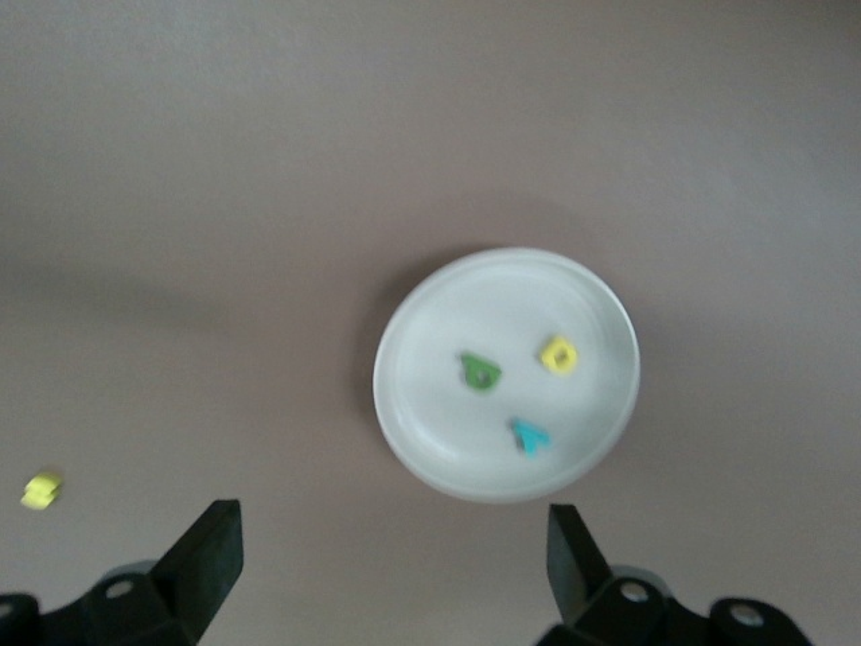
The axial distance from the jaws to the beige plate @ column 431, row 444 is 0.241 meters.
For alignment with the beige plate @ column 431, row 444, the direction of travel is right.
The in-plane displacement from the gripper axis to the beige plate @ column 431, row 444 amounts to 0.011 meters right and 0.063 meters down.
